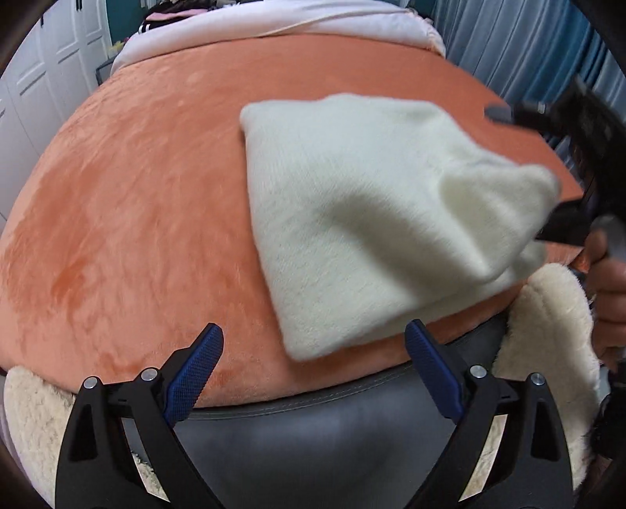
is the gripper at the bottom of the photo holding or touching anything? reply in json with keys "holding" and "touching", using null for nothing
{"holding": null, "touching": null}

Work out which of the spot at (119, 253) and the spot at (268, 367) is closer to the camera.
the spot at (268, 367)

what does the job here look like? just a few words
folding a cloth

Which has the lower depth value, the bed at pixel (129, 196) or the spot at (199, 344)?
the spot at (199, 344)

What depth does the camera see the spot at (379, 265) at?
12.7 centimetres

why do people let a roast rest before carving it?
resting lets the juices settle back into the meat so it stays moist when you cut it.

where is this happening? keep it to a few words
on a bed in a bedroom

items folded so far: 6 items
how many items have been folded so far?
6 items have been folded so far.

